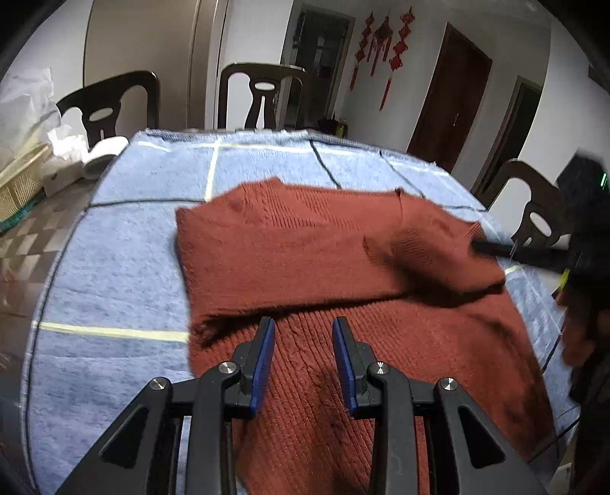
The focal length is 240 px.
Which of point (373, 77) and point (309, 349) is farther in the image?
point (373, 77)

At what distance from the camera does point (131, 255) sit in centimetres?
16.7

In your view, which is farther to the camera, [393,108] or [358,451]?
[393,108]

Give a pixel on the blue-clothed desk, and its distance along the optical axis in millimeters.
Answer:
(126, 236), 178 millimeters

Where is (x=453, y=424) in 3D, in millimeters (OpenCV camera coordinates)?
(46, 50, 47)

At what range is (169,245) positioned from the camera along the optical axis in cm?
18.5

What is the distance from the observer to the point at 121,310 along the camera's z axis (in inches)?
5.22

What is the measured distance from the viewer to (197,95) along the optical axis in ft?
2.399

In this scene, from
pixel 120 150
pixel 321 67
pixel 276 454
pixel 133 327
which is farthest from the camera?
pixel 321 67

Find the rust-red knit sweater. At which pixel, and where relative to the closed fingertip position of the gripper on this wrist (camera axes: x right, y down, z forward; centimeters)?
(305, 259), offset (0.3, -3.6, 6.5)

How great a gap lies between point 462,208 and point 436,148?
2.576 metres

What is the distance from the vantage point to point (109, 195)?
20.6 cm

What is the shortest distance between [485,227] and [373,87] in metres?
2.809

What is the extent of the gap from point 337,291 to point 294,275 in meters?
0.035

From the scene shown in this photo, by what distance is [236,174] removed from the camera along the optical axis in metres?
0.287

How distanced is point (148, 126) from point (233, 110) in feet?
1.801

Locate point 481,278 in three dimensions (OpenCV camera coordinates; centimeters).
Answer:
(20.1, 1.9, 20.7)

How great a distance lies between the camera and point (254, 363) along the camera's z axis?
83 mm

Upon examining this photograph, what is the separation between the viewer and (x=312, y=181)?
12.07 inches
